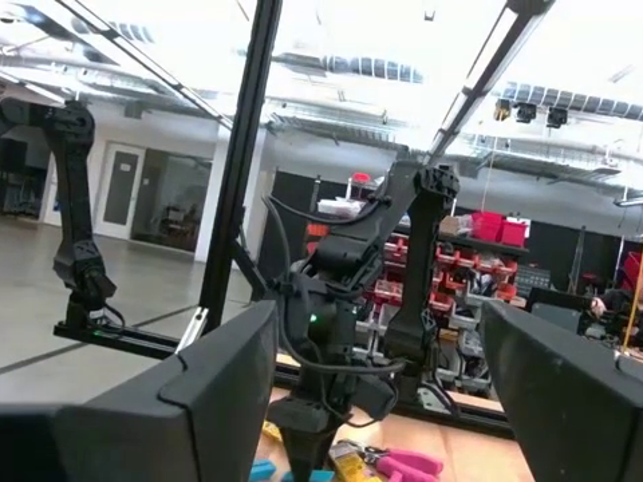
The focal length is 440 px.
Is the spot at (152, 150) in front of the spot at (263, 89), as seen from the camera?
nope
Could you work out the distance between the spot at (152, 150) and the spot at (421, 82)?
around 3.27 m
what is the distance from camera to the spot at (421, 82) minus the distance to the spot at (354, 315)
around 3.81 m
distance from camera to the spot at (520, 261)?
around 4.65 m
Let me know the depth of the spot at (181, 86).
around 4.94 m
What is the direct line distance between the spot at (323, 158) and the spot at (354, 315)?
around 4.69 m
